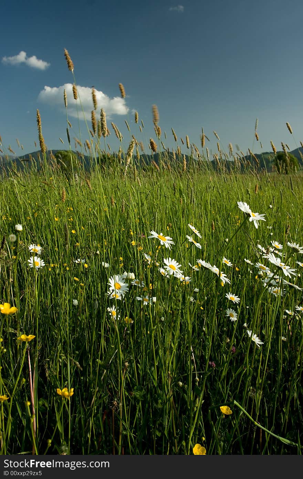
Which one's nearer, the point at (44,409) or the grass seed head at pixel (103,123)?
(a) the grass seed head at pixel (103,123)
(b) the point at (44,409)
(b)
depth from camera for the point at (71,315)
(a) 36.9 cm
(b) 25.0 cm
(a)
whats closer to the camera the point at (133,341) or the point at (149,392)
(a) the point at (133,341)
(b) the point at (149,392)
(b)
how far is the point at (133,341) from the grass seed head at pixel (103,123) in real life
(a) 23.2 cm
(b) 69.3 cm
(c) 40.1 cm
(c)
